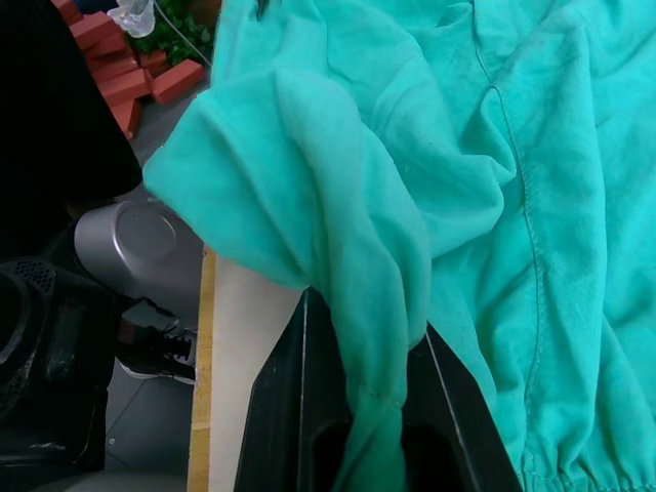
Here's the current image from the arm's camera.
**Camera-to-pixel <302, 104> range, in cm? Return JSON.**
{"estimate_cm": 8.7}

**What depth would a depth sensor at the camera report for pixel <375, 111>, in cm? Return JSON.**
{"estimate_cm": 12.6}

**what is distance of pixel <589, 315> to the camera
Report lengths in cm. Return JSON.**
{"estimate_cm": 10.4}

